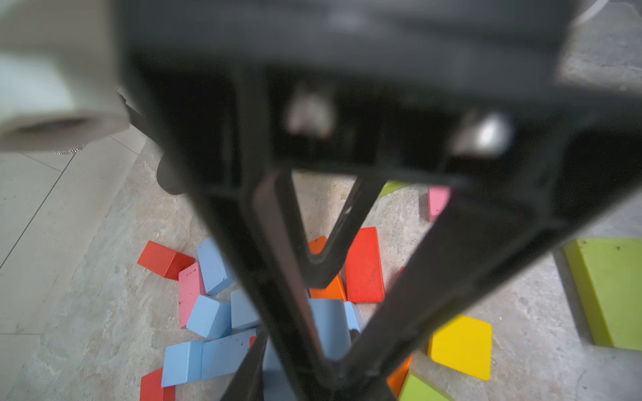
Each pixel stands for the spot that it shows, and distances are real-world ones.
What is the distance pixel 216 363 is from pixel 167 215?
0.716 ft

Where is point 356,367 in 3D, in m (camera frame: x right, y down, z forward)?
(0.012, 0.040, 0.061)

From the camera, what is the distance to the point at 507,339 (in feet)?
0.482

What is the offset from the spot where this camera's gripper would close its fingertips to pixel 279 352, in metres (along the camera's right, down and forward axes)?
(-0.008, -0.018, -0.040)

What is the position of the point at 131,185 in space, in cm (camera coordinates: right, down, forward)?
(-32.3, -4.1, 40.3)

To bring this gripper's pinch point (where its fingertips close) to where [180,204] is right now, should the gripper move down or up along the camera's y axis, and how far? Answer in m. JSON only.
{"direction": "up", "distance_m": 0.058}

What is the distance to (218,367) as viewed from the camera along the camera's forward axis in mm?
195

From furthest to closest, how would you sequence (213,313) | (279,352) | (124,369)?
(124,369) > (213,313) > (279,352)

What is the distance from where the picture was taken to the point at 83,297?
0.328 m

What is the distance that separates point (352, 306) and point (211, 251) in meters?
0.167

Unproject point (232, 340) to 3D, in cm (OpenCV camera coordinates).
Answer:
(-7.0, 10.9, 19.9)

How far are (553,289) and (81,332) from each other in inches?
19.84

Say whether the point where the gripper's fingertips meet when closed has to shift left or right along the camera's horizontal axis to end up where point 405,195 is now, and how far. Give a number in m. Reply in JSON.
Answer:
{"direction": "right", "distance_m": 0.087}

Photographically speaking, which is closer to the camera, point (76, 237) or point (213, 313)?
point (213, 313)

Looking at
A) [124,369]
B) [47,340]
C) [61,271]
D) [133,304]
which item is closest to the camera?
[124,369]

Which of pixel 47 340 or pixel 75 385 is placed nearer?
pixel 75 385

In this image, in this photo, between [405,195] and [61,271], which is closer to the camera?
[405,195]

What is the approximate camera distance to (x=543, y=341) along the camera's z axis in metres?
0.141

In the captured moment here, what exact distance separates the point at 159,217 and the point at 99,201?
0.603ft

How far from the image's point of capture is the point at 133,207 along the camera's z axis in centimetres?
37.1

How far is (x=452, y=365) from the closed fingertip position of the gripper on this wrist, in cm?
9.9

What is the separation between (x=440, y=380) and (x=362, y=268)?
0.084 meters

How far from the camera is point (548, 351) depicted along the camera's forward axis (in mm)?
139

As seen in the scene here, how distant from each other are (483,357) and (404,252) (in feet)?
0.259

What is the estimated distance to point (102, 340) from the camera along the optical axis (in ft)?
0.915

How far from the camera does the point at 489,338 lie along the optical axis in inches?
5.18

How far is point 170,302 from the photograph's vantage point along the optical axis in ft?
0.859
